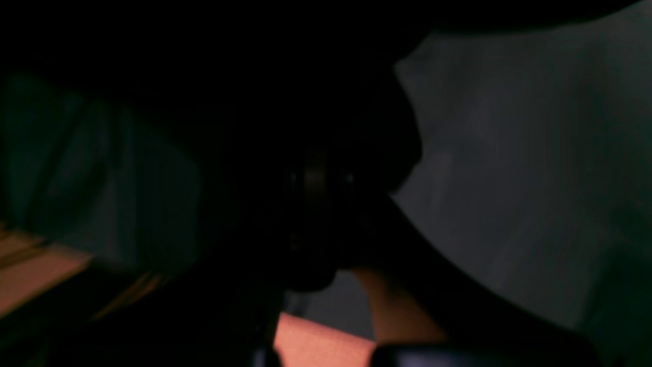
**Question:** State how much farther from the camera the spot at <640, 68> is than the spot at <78, 193>. Report lengths in inches.
**Answer:** 2.2 inches

**Question:** Estimate the real-world distance between the spot at <634, 336> and the spot at <78, 193>. Report lengths in inches.
**Answer:** 17.8 inches

**Question:** Tell me how far into the scene the spot at <541, 112> sits, measured from the camera. Report lengths in inches.
**Answer:** 8.5 inches

**Question:** how far away is the spot at <640, 68> from the spot at <547, 124>
Report lengths in inches.
**Answer:** 4.0 inches

**Question:** what depth is the spot at <640, 174> at
Report lengths in inches.
**Answer:** 9.0 inches

**Question:** camera to the spot at <445, 97> distance pls
Report lengths in inches.
**Answer:** 8.0 inches

